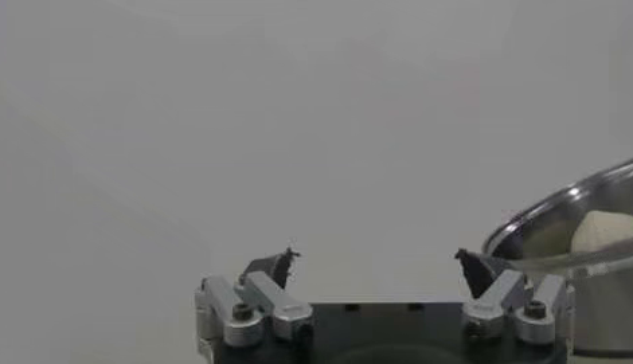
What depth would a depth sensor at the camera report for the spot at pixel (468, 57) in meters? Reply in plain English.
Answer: The spot at pixel (468, 57) sits about 0.656 metres away.
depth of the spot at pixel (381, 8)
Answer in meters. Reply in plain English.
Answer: Roughly 0.659 metres from the viewpoint.
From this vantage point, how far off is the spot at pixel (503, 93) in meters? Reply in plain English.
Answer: Roughly 0.653 metres from the viewpoint.
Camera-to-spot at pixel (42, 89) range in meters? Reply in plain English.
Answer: Looks like 0.643 metres.
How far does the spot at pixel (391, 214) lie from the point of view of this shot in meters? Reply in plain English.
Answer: The camera is 0.649 metres from the spot at pixel (391, 214).
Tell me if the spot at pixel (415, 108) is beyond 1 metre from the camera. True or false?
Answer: false
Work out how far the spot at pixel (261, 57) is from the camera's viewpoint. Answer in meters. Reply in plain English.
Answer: The camera is 0.653 metres from the spot at pixel (261, 57).
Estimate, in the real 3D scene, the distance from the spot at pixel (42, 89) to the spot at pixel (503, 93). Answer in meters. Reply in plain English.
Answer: They're about 0.672 metres apart.
